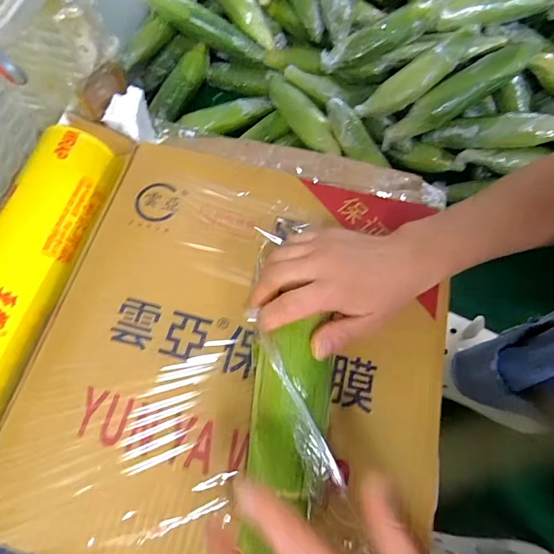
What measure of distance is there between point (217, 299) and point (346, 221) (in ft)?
0.470

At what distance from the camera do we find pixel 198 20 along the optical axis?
0.749 meters

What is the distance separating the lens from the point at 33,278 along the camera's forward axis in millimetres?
369

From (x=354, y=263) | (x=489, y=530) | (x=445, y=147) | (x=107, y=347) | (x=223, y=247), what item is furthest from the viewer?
(x=445, y=147)

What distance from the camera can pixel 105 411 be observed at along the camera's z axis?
0.313m

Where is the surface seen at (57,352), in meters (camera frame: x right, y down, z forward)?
(-0.180, 0.062, 0.327)

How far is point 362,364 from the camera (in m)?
0.335

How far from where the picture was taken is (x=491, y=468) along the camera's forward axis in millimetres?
585

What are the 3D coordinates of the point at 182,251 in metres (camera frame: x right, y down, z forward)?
(-0.086, -0.024, 0.364)

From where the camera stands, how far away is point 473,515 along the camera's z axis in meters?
0.552

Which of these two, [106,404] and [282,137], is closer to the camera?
[106,404]

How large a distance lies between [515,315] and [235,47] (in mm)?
711

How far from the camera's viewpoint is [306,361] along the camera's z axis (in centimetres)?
29.4

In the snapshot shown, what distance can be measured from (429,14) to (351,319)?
0.619 m

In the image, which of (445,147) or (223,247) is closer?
(223,247)

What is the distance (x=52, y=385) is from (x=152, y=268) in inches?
4.78

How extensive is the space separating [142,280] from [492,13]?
0.732 metres

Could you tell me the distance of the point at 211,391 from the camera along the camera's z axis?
324 millimetres

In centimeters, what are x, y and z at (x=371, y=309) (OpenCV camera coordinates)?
(6.9, 2.4, 29.7)

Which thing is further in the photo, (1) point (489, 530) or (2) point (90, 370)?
(1) point (489, 530)

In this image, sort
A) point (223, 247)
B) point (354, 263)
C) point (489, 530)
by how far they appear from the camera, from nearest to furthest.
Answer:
point (354, 263)
point (223, 247)
point (489, 530)

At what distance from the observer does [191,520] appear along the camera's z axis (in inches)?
11.37

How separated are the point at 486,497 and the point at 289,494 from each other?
1.490ft
